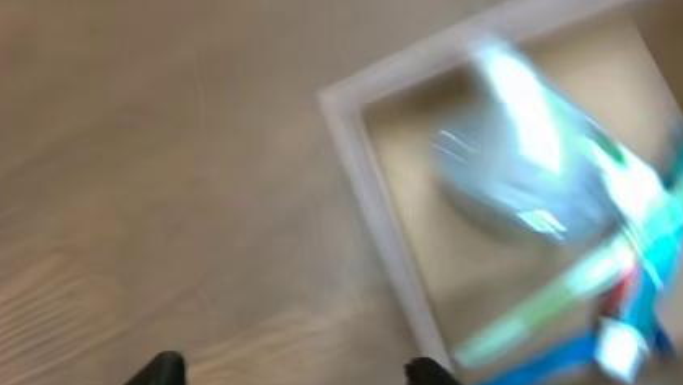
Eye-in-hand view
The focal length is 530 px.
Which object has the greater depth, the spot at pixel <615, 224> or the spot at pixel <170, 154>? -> the spot at pixel <170, 154>
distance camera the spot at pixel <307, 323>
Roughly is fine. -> 36 cm
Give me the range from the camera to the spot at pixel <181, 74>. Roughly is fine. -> 40 cm
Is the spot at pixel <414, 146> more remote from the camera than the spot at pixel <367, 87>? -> yes
